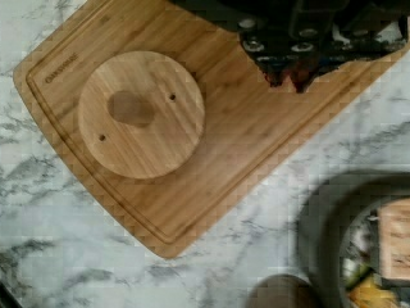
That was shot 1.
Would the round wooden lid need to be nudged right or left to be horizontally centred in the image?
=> right
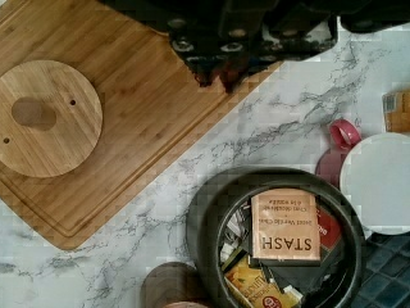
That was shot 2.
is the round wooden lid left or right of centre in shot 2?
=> left
